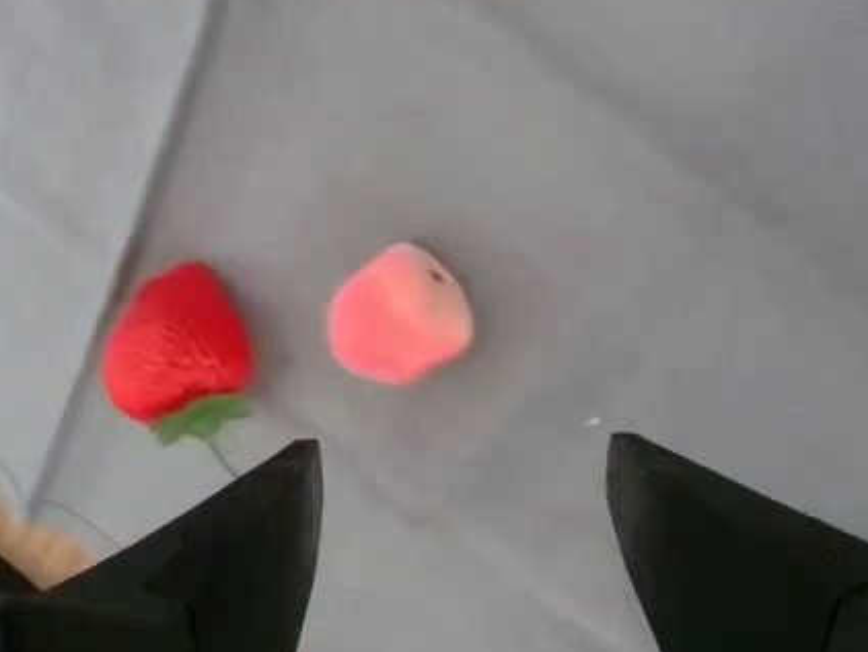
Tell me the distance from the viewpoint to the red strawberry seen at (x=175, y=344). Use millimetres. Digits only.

171

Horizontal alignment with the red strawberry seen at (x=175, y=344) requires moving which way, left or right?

left

